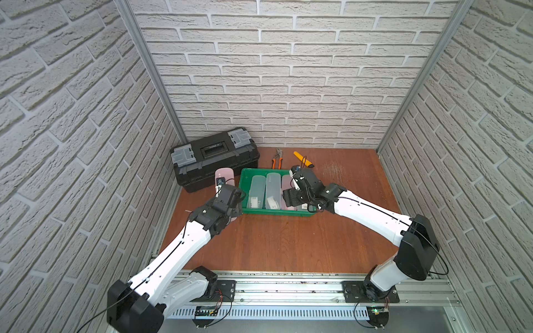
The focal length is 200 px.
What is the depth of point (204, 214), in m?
0.539
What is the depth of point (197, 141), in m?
1.020
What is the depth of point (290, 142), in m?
1.238
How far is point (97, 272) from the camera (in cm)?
63.6
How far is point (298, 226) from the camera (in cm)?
92.6
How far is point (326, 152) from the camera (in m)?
1.237
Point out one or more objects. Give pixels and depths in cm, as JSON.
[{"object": "grey frosted rectangular pencil case", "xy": [304, 206], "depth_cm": 92.7}, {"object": "pink frosted pencil case", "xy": [228, 173], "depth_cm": 83.0}, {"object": "green plastic storage tray", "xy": [245, 174], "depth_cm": 106.9}, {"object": "clear frosted pencil case", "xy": [255, 200], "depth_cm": 98.5}, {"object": "yellow utility knife", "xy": [307, 163], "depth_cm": 115.4}, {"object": "orange handled pliers", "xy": [280, 152], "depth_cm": 120.5}]
